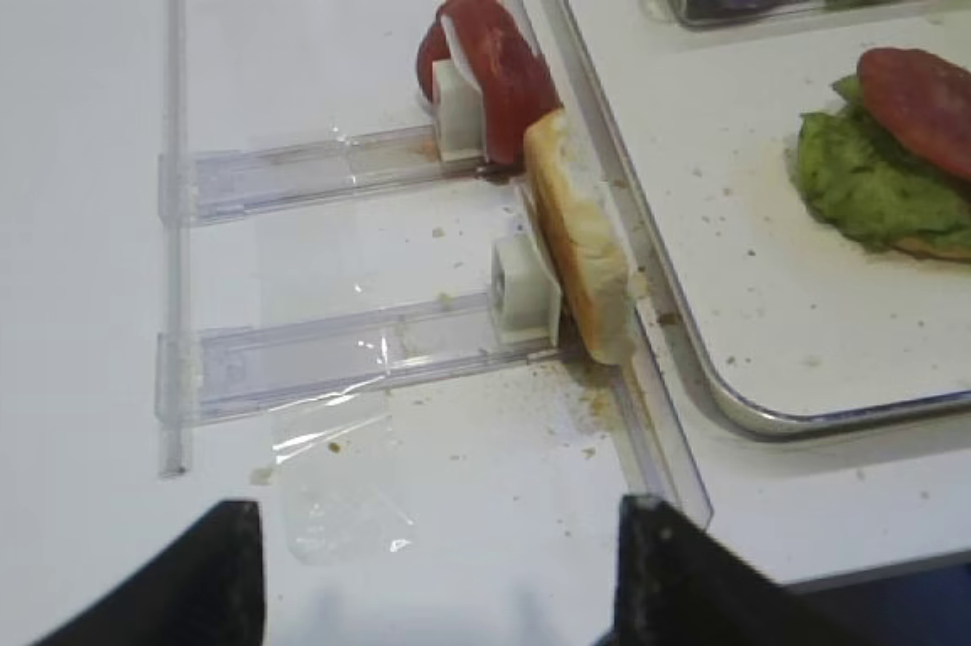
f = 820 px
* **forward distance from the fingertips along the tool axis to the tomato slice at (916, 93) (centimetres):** 23.9
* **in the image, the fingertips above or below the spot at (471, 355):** below
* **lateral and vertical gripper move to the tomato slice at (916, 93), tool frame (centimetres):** 19.1 to the right, then 5.0 up
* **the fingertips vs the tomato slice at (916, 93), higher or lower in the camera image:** lower
